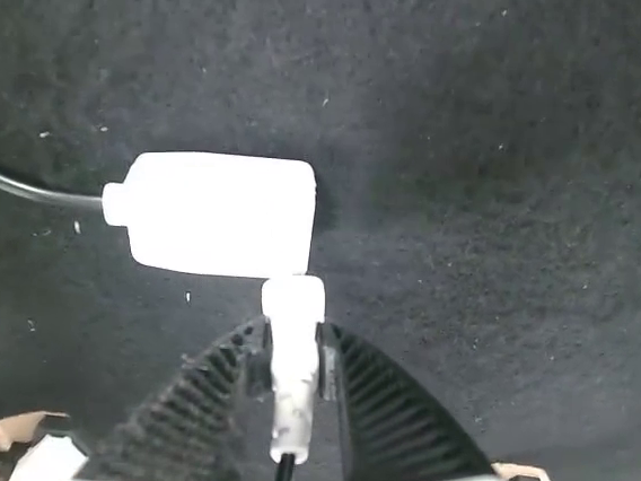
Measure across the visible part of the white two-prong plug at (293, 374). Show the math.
Physical size ≈ 4.4 cm
Opposite edges: (293, 276), (293, 453)
Size in pixels = 453 - 276 = 177 px
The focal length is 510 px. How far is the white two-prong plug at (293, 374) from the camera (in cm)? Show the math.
Depth = focal length × physical size / size in pixels = 510 × 4.4 / 177 = 12.7 cm
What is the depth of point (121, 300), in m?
0.174
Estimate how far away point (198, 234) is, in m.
0.135
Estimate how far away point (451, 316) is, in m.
0.182
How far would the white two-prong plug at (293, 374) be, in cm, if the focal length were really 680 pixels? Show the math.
Depth = focal length × physical size / size in pixels = 680 × 4.4 / 177 = 16.9 cm
